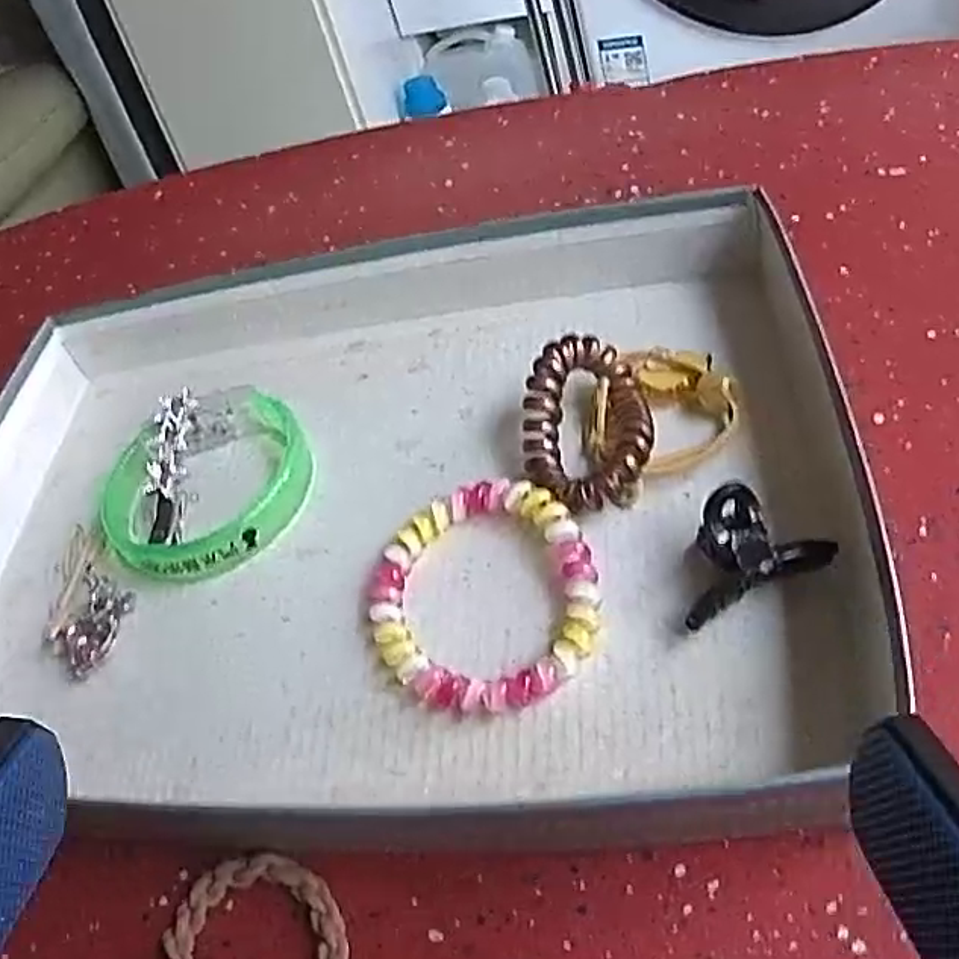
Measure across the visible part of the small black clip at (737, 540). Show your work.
Physical size: about 2.6 cm
Edges: (714, 491), (759, 584)
Apparent size = sqrt((759 - 714)^2 + (584 - 491)^2) = 103 px
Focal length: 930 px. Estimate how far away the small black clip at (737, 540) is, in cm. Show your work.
Distance from the camera = focal length * physical size / apparent size = 930 * 2.6 / 103 = 23.5 cm
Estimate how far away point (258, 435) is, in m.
0.323
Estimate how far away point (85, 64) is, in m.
1.057
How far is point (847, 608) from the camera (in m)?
0.215
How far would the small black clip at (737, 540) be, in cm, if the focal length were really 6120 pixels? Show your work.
Distance from the camera = focal length * physical size / apparent size = 6120 * 2.6 / 103 = 154.5 cm
